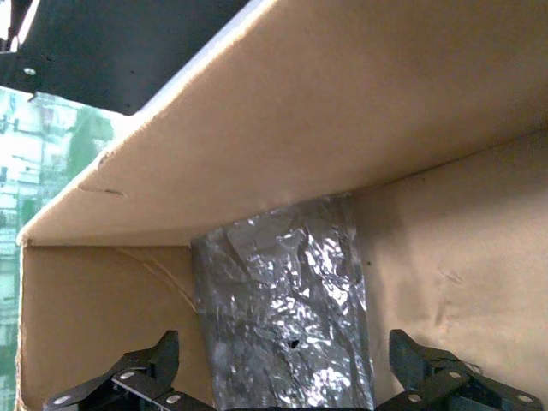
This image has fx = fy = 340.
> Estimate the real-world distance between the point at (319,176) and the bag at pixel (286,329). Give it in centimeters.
Roughly 11.0 centimeters.
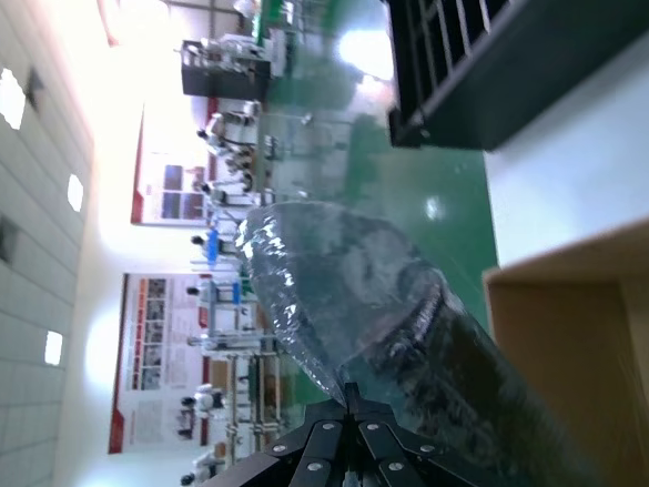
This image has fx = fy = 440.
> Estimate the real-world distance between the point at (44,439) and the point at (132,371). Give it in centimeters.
Roughly 139.3 centimeters.
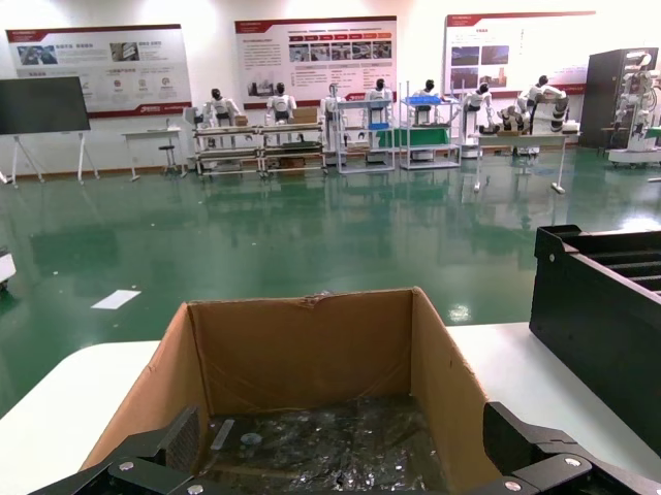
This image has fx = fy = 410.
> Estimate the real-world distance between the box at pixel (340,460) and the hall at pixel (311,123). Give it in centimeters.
Roughly 648.1 centimeters.
